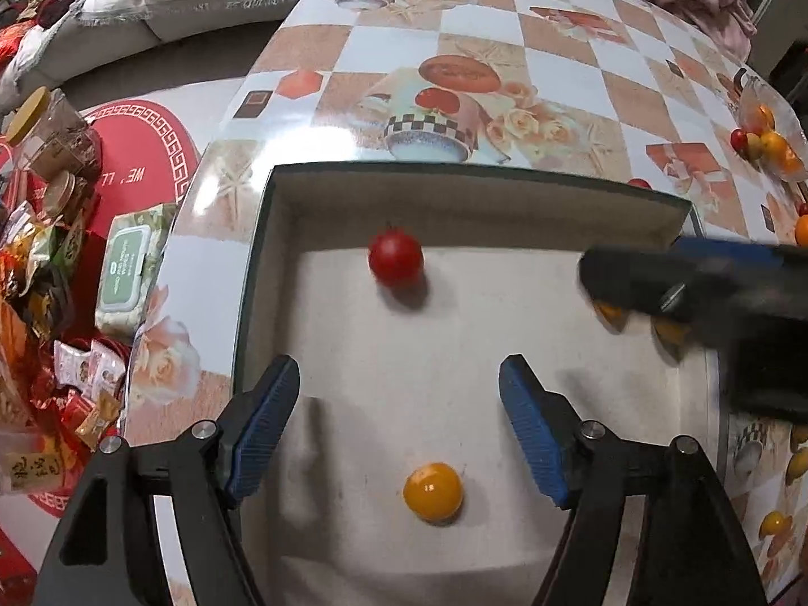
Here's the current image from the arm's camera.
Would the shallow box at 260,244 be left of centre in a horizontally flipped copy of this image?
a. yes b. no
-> b. no
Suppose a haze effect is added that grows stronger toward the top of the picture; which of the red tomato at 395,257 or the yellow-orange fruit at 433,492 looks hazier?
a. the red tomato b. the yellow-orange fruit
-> a. the red tomato
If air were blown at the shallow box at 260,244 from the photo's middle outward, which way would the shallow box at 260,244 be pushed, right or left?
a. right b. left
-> b. left
